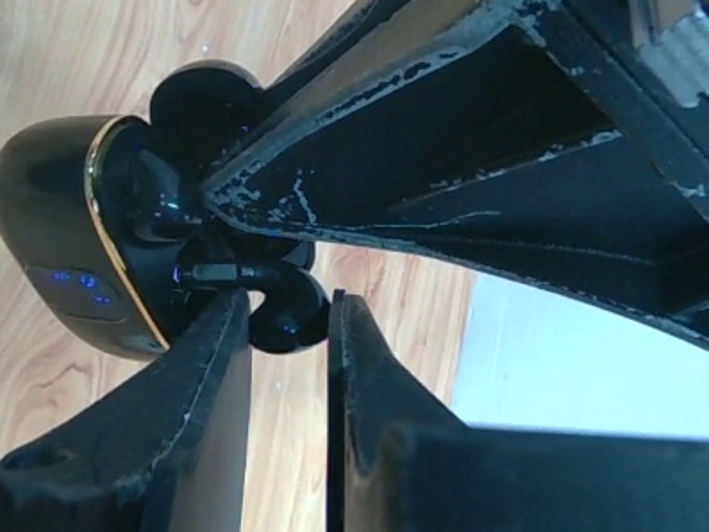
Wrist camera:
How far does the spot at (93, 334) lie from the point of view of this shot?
14.3 cm
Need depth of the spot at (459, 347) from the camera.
58.3 cm
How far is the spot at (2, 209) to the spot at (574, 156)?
9.4 cm
